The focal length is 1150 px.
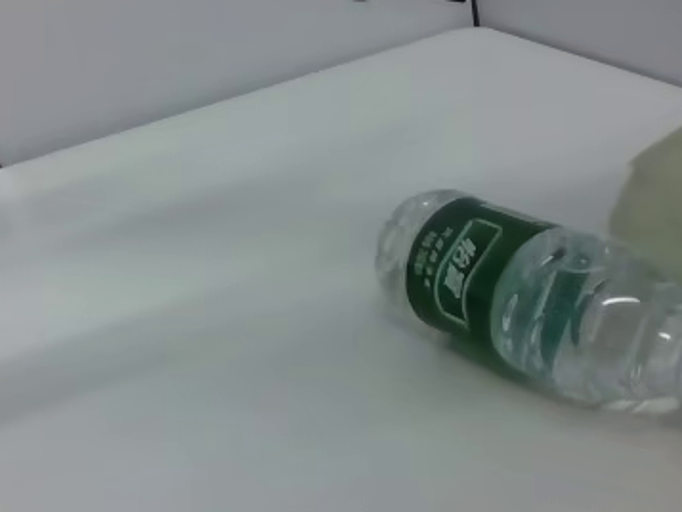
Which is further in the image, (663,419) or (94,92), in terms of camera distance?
(94,92)

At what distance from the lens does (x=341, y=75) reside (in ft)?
2.98

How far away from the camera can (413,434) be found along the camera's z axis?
45.5 centimetres

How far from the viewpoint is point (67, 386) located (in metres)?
0.54

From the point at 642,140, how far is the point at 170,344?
30.6cm

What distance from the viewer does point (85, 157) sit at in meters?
0.84

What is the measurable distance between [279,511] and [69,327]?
0.696 feet

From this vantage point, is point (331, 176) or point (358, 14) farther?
point (358, 14)

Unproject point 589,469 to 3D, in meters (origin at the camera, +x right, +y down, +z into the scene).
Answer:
(0.089, 0.076, 0.417)

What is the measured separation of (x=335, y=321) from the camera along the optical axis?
0.55 metres

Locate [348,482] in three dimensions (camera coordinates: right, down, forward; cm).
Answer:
(0.3, 8.6, 43.4)

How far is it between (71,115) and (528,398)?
1.696 feet

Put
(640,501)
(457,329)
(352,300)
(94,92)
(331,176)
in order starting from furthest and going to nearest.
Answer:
(94,92) → (331,176) → (352,300) → (457,329) → (640,501)

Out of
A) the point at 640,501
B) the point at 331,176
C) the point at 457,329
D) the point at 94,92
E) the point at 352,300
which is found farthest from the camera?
the point at 94,92

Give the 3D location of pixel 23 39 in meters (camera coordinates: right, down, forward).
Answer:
(-0.228, -0.156, 0.833)

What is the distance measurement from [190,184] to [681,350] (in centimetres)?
41.4

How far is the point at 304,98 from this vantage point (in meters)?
0.87

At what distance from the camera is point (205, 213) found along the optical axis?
2.299ft

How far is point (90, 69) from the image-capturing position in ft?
2.82

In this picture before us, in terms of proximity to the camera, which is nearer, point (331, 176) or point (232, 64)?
point (331, 176)

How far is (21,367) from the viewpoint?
56.2cm

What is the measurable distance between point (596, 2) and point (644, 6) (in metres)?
0.05

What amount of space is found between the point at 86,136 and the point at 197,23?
12.0 centimetres
